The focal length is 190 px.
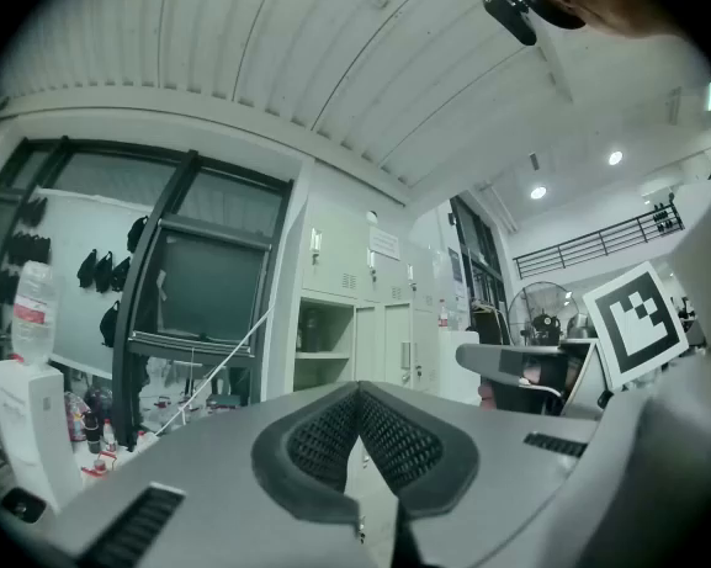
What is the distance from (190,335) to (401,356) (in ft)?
5.075

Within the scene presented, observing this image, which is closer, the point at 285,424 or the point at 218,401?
the point at 285,424

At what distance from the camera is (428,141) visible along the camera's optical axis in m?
1.615

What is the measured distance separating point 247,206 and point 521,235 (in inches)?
310.72

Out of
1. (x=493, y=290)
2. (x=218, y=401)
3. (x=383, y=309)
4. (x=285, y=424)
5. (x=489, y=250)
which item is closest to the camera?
(x=285, y=424)

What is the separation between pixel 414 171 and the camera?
204.5 centimetres

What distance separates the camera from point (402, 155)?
1.834m

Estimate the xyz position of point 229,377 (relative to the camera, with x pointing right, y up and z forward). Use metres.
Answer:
(-1.029, -0.756, 1.252)

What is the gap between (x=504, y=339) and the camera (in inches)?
90.52

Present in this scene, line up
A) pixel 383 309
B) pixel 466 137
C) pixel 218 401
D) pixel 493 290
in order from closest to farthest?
pixel 383 309 → pixel 218 401 → pixel 466 137 → pixel 493 290

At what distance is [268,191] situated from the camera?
1749mm

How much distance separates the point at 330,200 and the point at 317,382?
1.524 m

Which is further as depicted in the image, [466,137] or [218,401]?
[466,137]

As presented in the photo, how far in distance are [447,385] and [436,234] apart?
2169mm

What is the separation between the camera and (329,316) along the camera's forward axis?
3.661ft

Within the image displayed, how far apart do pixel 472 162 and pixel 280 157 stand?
1909 mm

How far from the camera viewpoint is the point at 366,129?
1546 mm

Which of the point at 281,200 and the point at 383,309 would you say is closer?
the point at 383,309

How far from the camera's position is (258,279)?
1440mm

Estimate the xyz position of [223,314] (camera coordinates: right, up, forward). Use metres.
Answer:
(-1.046, -0.237, 1.291)

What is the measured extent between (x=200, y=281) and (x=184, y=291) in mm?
153

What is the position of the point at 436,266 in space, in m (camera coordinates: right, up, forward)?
(0.670, 0.146, 1.462)

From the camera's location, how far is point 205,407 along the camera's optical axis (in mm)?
1145
